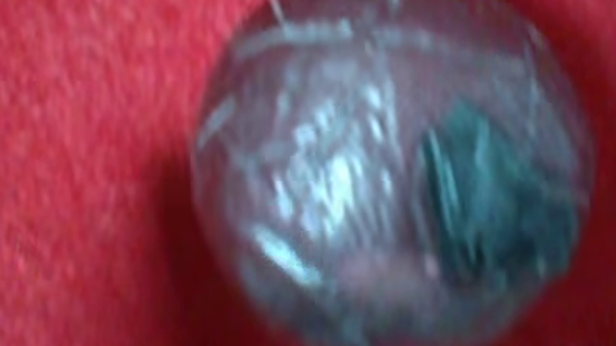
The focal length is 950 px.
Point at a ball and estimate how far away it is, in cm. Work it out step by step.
Location: (393, 156)
Edge pixels: (248, 18), (529, 306)
Size in the image = sqrt((529 - 248)**2 + (306 - 18)**2) = 402 px
Actual size ~ 5.7 cm
Distance = focal length * actual size / size in the image = 950 * 5.7 / 402 = 13.5 cm
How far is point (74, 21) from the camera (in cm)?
17.0
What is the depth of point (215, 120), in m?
0.132
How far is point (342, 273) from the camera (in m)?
0.127
